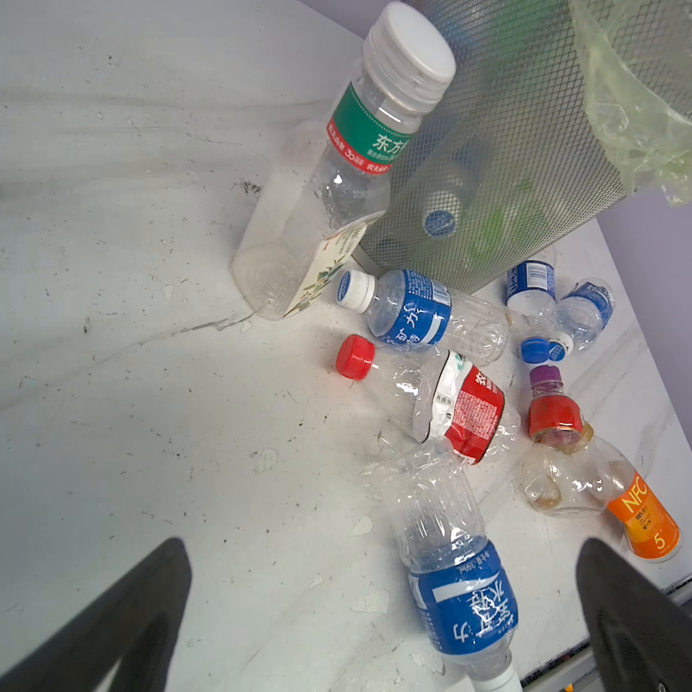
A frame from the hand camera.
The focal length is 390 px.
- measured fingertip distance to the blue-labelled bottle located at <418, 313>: 23.5 cm
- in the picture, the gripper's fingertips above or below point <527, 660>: above
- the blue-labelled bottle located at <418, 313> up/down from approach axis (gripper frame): 3.5 cm down
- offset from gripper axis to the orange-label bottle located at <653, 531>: 27.8 cm right, then 25.7 cm down
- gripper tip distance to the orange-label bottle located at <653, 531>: 43.3 cm
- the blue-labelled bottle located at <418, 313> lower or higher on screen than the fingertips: higher
